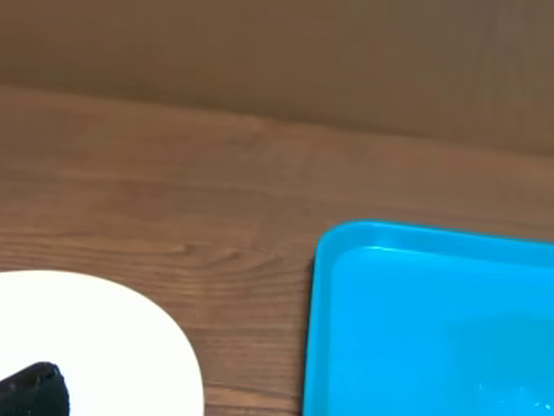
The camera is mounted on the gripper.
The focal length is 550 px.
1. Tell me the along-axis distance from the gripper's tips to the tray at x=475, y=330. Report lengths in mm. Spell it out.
two hundred eleven millimetres
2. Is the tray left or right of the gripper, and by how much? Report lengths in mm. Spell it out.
right by ninety-two millimetres
